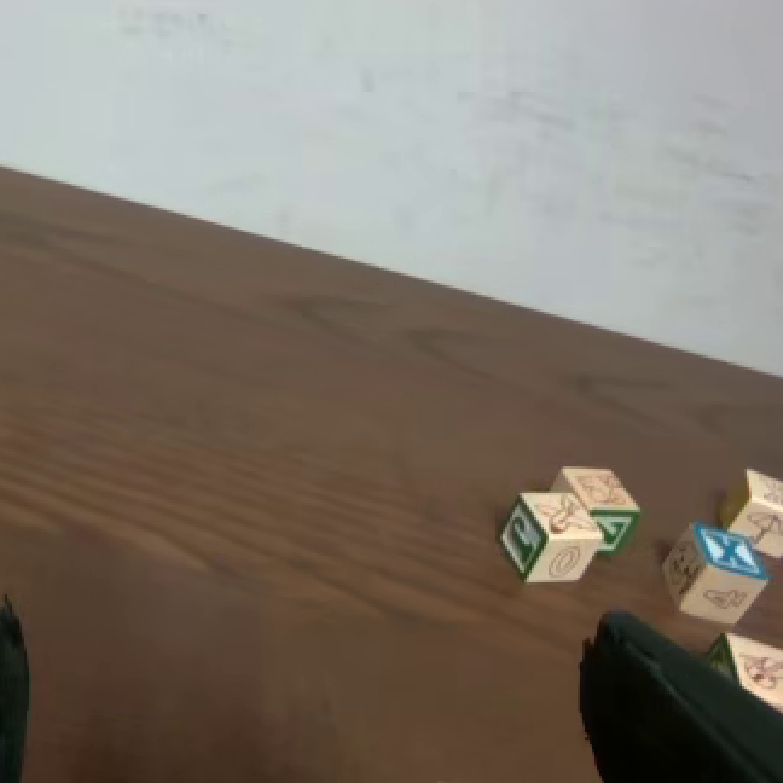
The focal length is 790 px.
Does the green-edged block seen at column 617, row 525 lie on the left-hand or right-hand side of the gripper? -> Right
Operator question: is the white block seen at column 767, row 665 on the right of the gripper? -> Yes
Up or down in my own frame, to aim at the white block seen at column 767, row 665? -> Down
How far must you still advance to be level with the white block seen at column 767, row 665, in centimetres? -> ~15.4 cm
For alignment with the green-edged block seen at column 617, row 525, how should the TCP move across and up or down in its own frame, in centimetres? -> Right: 14.6 cm and down: 15.5 cm
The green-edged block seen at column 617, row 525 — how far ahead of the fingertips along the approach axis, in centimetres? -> ~23.0 cm
